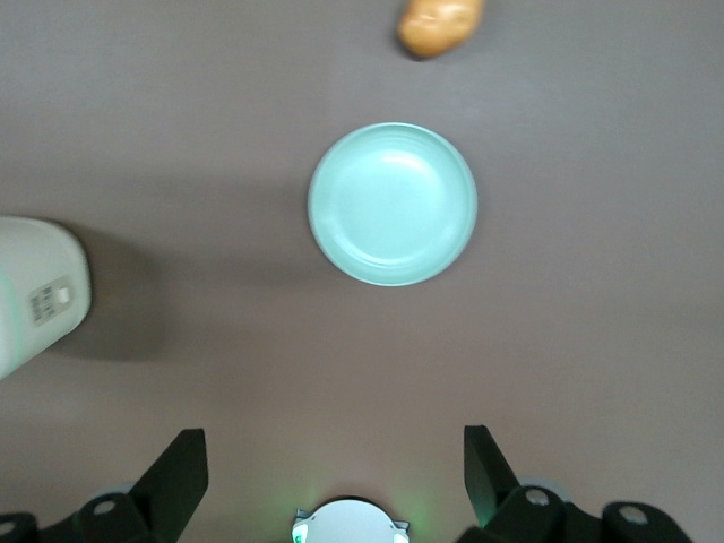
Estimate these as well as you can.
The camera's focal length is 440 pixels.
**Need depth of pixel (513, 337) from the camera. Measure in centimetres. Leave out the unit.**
60.3

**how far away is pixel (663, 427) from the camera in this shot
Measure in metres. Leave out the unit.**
0.643

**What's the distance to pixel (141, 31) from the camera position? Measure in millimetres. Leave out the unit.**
497

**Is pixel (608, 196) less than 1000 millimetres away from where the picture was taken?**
Yep

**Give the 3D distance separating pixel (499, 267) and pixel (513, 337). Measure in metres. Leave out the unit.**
0.105

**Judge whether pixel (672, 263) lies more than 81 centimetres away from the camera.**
Nope

